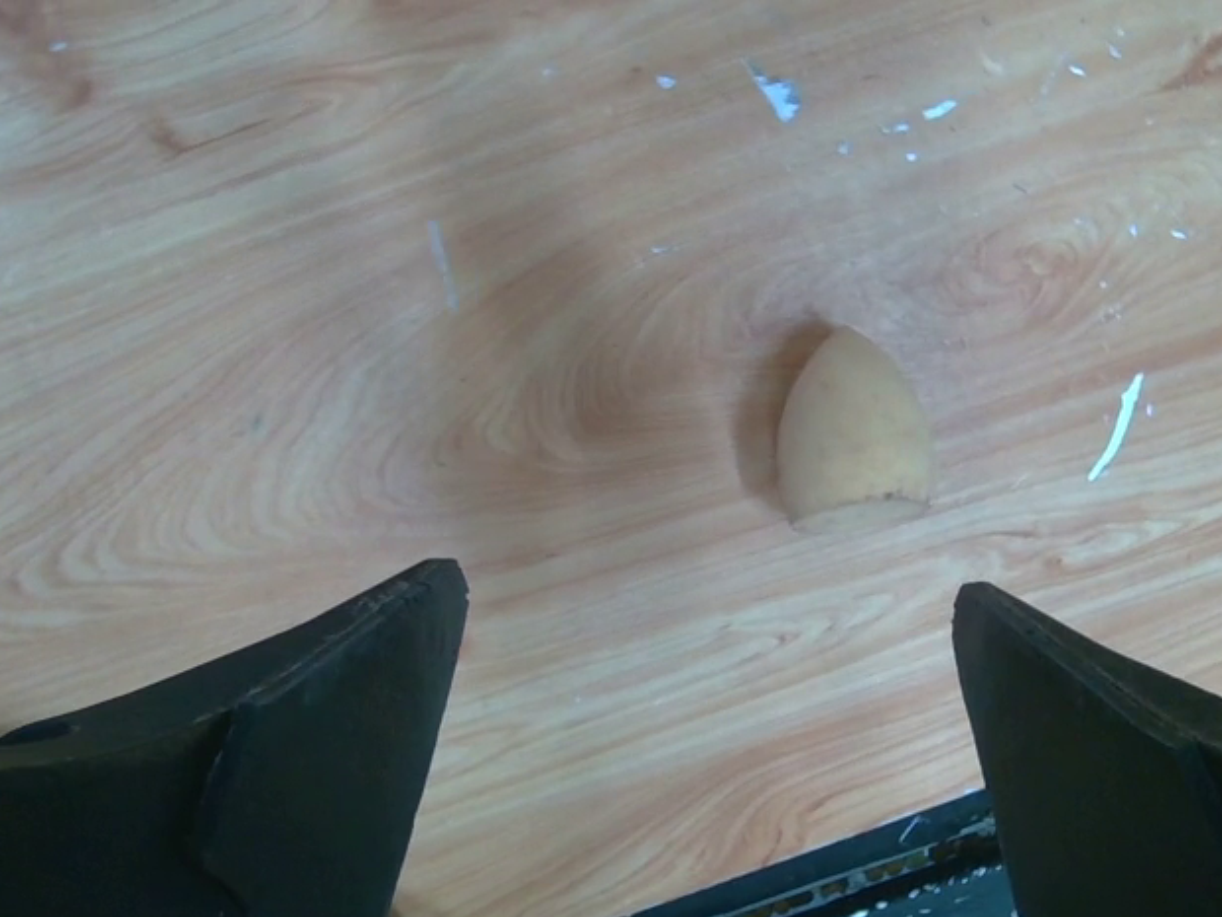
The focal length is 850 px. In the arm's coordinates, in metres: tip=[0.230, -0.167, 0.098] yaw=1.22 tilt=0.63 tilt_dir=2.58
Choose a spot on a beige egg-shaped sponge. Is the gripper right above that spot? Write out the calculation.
Beige egg-shaped sponge: at (854, 434)
Where the gripper would land: (663, 465)
Error right in the picture ≈ 0.043 m
Error up in the picture ≈ 0.015 m
Picture right, in the arm's axes = (cos(yaw), sin(yaw)) = (cos(1.22), sin(1.22)) = (0.344, 0.939)
Picture up, in the arm's axes = (-sin(yaw), cos(yaw)) = (-0.939, 0.344)
Move = error right × picture right + error up × picture up = 0.043 × (0.344, 0.939) + 0.015 × (-0.939, 0.344) = (0.001, 0.046) m
New position = tip + move = (0.230, -0.167) + (0.001, 0.046) = (0.231, -0.121) m
Length of the move = √(0.001² + 0.046²) = 0.046 m
Lined up (within 0.02 m)? 0.046 ≥ 0.02, so no
